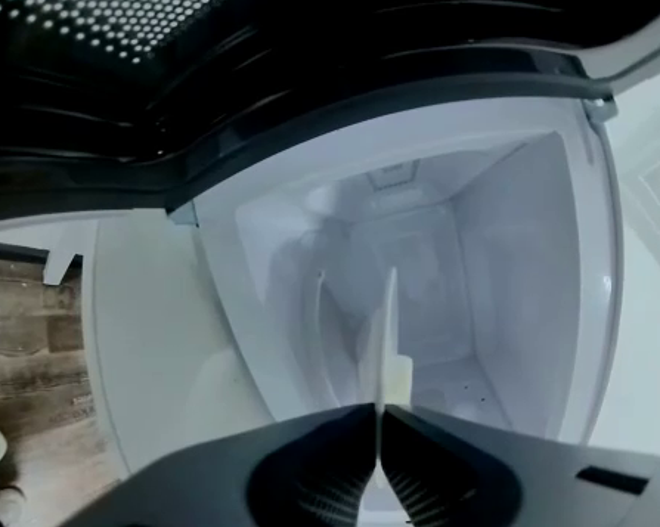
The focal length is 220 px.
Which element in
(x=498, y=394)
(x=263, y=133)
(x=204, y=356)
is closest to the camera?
(x=263, y=133)

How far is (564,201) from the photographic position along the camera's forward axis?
0.241ft

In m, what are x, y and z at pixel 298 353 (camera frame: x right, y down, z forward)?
(-0.022, 0.058, 0.139)

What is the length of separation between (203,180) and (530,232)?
0.633 feet

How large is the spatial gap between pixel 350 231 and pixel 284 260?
194 mm

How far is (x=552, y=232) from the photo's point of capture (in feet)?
0.290

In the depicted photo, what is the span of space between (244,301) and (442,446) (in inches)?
4.67

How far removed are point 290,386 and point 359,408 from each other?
5.5 cm

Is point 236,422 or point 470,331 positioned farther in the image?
point 470,331

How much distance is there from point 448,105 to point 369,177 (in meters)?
0.149

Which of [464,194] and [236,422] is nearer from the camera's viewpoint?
[236,422]

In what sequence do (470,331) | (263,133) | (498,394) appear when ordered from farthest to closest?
(470,331) → (498,394) → (263,133)

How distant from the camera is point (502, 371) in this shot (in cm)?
20.1

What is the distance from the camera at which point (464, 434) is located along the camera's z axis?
0.174 feet

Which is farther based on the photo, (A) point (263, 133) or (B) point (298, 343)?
(B) point (298, 343)

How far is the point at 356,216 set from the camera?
0.321m

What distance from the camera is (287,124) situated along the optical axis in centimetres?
7.7

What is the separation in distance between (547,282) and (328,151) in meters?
0.151

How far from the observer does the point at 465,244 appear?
0.275 meters

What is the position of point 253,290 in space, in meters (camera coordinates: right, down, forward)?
(-0.043, 0.014, 0.124)

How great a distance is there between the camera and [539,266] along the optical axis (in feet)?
0.359

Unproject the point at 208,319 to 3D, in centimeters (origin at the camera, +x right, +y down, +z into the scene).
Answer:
(-7.6, 3.2, 13.1)

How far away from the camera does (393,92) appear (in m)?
0.068
